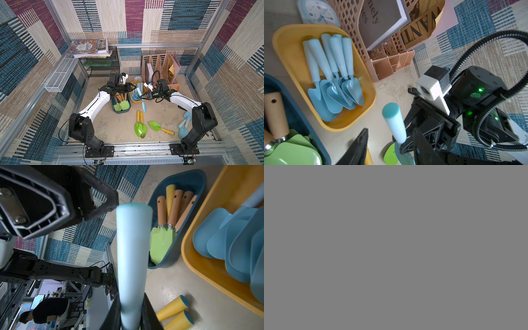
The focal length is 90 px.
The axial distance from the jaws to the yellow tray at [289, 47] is 15.6 centimetres.
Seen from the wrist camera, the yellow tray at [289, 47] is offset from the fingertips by 23.2 centimetres to the left.
